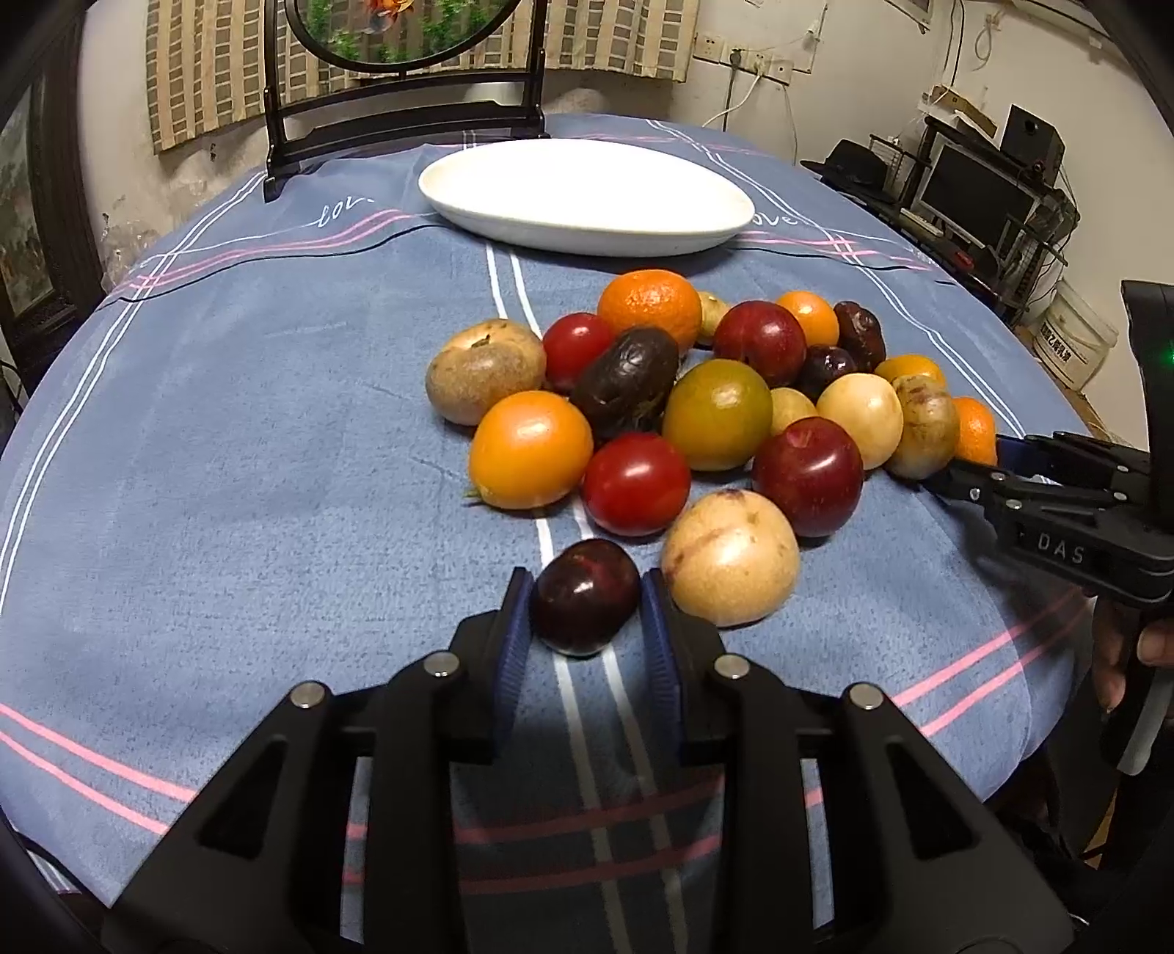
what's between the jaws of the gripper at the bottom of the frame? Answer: A shiny, dark purple round fruit is between the jaws.
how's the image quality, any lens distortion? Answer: Fairly sharp, with strong wide-angle distortion
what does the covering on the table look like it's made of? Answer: It looks like woven fabric.
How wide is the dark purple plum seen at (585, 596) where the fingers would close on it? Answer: 1.2 in
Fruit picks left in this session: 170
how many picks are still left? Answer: 170 picks
